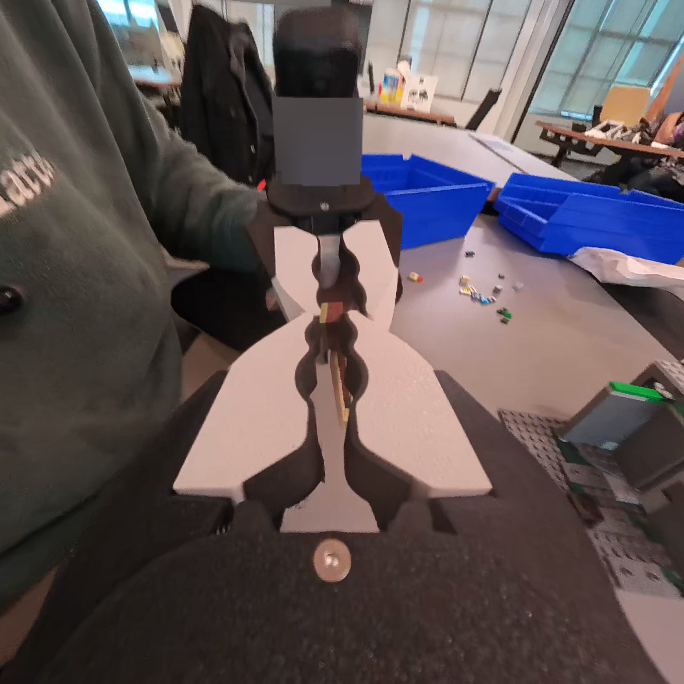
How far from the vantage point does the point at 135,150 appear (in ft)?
0.951

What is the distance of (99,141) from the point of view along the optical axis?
0.709 feet

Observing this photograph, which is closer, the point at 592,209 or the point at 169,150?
the point at 169,150

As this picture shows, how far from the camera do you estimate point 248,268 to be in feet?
1.159

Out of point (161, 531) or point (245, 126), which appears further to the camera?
point (245, 126)

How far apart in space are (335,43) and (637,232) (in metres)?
0.663

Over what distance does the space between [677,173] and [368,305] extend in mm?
4215

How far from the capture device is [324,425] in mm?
257

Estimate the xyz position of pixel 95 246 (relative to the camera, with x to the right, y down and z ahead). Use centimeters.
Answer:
(-14.1, -5.5, 17.5)

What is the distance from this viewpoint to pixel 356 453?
73 mm

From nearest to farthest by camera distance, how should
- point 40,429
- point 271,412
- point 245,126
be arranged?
point 271,412
point 40,429
point 245,126

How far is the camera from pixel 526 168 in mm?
1016

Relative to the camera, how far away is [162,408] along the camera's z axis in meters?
0.213

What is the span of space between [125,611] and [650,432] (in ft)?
1.060

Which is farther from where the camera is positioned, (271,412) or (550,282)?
(550,282)

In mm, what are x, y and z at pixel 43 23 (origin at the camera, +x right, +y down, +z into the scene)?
(-177, -188, 179)

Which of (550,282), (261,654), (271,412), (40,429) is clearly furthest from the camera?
(550,282)

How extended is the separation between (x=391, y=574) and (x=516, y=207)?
75.1 cm

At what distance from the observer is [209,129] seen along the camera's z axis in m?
1.090

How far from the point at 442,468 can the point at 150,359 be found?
21.8 cm

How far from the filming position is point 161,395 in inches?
8.73

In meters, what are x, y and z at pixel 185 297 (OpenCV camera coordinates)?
(-0.169, -0.048, 0.333)
